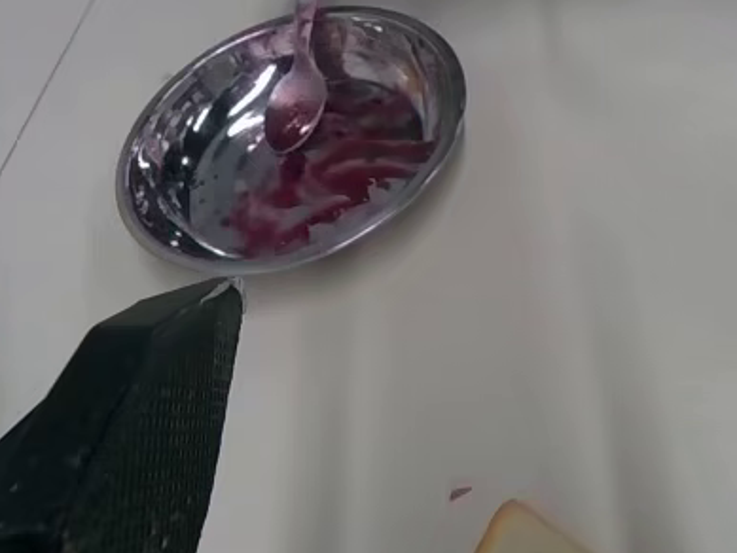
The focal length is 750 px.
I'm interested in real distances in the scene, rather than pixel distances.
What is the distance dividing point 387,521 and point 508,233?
10.2 cm

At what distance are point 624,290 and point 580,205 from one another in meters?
0.038

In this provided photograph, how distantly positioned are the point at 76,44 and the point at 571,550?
1.194 feet

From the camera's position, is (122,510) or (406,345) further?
(406,345)

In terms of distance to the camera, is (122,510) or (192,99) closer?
(122,510)

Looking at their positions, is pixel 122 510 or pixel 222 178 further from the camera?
pixel 222 178

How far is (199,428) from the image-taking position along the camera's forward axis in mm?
88

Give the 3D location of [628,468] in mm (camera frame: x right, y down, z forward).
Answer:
(70, 52, 198)

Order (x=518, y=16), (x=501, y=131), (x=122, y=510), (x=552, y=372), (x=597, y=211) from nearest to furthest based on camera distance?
1. (x=122, y=510)
2. (x=552, y=372)
3. (x=597, y=211)
4. (x=501, y=131)
5. (x=518, y=16)

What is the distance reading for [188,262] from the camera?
0.868 feet

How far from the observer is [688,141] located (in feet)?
0.836

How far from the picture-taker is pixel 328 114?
0.308 metres

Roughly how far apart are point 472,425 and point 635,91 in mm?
145

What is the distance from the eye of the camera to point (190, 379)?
8.4cm

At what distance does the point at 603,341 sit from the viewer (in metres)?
0.221

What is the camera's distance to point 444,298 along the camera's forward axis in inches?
9.73

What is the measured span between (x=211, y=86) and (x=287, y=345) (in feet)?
0.414

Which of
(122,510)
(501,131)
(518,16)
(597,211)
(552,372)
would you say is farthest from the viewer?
(518,16)

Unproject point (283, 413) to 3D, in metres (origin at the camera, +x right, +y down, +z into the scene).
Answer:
(-0.026, 0.043, 0.242)

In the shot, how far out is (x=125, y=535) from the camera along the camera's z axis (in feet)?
0.225

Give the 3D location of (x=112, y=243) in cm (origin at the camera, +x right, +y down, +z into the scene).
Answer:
(-10.2, -1.4, 31.2)

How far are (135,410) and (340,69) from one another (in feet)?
0.869

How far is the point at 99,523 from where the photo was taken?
0.210 ft
